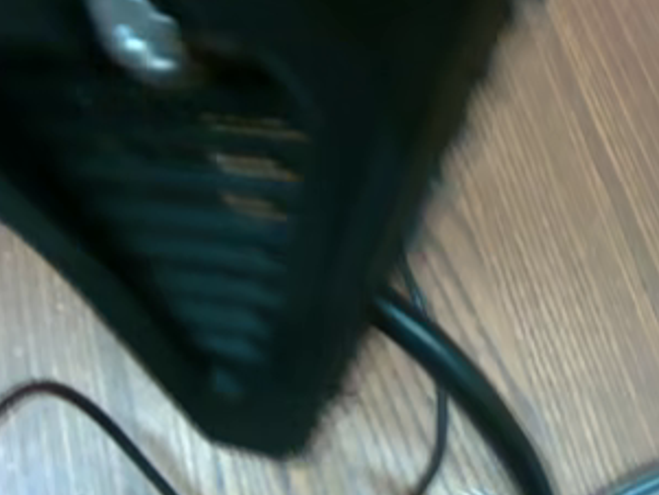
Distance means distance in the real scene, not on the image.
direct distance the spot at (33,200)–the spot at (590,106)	40.1 cm
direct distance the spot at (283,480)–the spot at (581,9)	32.8 cm
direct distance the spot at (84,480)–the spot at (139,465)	2.6 cm
